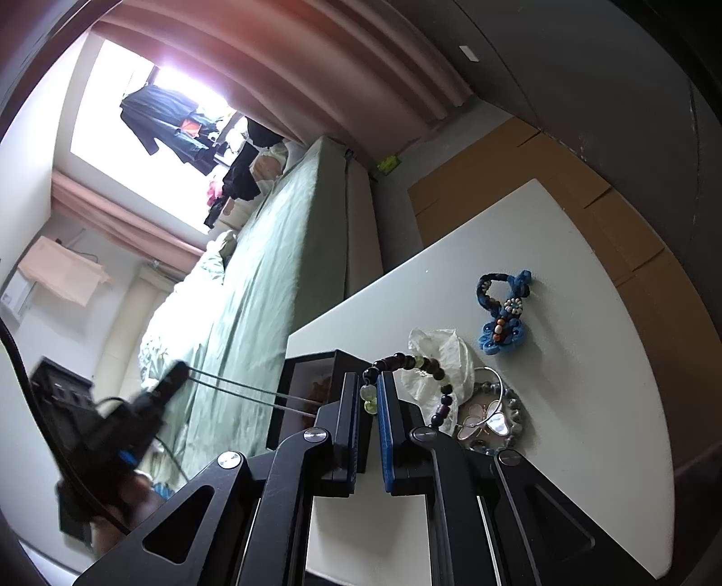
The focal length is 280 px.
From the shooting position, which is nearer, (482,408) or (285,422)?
(482,408)

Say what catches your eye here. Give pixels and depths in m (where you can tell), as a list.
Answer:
- silver hoop (489,416)
- crumpled clear bag (440,356)
- blue knotted fabric ornament (501,310): 0.183 m
- white table (587,361): 0.141 m

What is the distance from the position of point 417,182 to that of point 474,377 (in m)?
1.249

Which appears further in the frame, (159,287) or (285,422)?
(159,287)

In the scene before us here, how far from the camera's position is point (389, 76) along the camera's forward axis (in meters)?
1.052

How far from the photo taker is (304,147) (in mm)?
1375

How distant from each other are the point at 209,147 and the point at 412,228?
1760 mm

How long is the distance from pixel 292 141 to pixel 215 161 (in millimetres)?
1051

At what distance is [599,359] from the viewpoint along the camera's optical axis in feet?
0.439

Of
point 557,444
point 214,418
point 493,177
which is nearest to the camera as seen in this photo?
point 557,444

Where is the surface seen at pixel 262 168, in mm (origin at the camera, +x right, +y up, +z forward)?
(-665, 919, 1556)

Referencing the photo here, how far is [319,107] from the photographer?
1228mm

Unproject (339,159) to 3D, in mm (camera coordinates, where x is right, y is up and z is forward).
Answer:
(-126, 737, 1225)

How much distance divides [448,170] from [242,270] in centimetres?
101.0

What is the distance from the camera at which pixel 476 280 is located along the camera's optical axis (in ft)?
0.801

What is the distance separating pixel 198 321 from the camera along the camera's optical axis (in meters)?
1.202

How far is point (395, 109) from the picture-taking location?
3.907 feet

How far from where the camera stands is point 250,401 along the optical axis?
48.9cm
